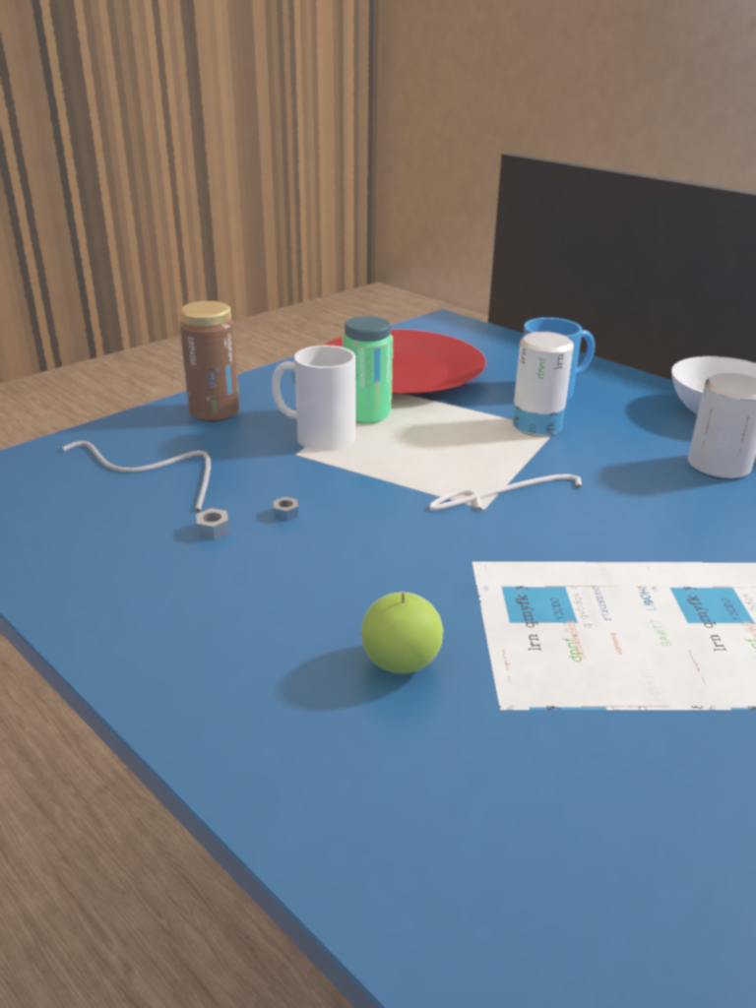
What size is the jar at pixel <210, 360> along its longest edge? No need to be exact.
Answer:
I'd guess 15 cm.
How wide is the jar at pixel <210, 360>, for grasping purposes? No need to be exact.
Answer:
Roughly 7 cm.
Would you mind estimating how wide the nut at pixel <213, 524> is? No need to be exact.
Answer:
3 cm, roughly.
